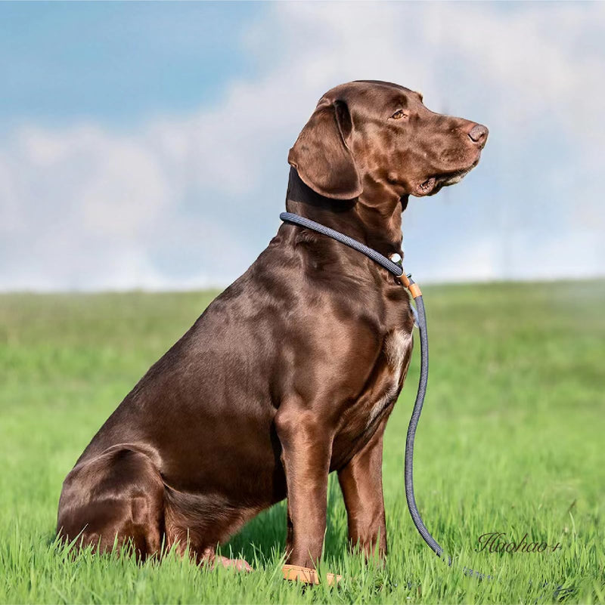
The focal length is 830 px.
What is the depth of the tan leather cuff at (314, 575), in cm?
373.8
